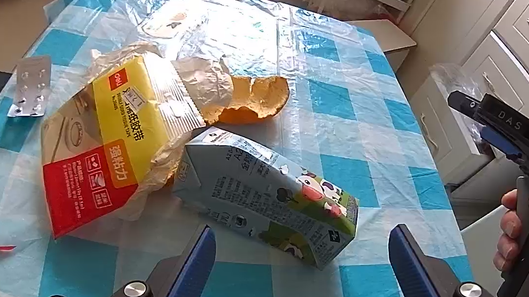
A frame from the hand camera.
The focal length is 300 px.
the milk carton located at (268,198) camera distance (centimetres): 19.7
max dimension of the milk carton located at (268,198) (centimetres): 12.3
